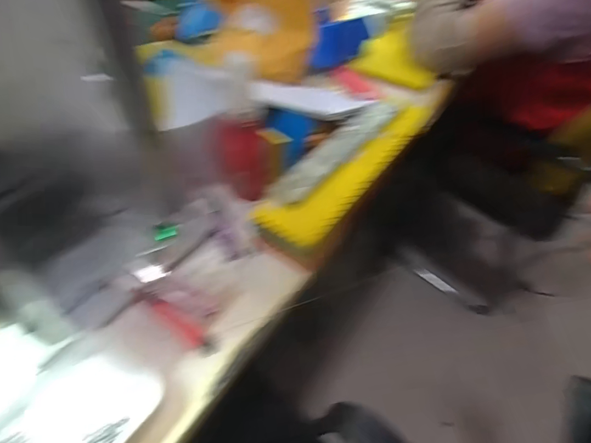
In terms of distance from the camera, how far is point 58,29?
33.4cm

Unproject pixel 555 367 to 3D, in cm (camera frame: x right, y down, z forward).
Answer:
(85.3, 47.8, 122.0)

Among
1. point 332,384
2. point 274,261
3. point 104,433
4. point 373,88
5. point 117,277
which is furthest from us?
point 332,384

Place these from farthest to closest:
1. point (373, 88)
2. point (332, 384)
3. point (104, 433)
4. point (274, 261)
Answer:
point (332, 384) → point (373, 88) → point (274, 261) → point (104, 433)

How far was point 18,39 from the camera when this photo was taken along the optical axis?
319 mm

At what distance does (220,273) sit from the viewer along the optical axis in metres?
0.423

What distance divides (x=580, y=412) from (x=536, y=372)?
1.091m

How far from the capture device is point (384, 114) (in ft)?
1.846

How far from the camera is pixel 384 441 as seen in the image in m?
0.442

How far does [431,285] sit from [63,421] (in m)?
1.126

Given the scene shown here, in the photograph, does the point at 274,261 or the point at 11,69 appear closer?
the point at 11,69

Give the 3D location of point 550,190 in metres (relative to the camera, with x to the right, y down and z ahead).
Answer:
(0.561, -0.068, 0.819)

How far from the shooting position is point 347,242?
3.642 ft

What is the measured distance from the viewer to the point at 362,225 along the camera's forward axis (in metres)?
1.100

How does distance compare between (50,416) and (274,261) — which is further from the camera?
(274,261)

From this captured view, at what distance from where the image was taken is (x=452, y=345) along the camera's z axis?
3.583 feet

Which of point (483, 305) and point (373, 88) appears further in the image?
point (483, 305)

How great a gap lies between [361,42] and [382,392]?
0.918 meters

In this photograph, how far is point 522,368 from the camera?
1264 millimetres

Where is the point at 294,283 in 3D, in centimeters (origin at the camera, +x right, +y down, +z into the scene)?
(-0.1, 6.9, 41.7)

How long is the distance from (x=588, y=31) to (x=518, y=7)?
0.432ft

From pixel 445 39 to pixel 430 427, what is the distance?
3.149 ft

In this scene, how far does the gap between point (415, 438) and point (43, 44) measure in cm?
113.9
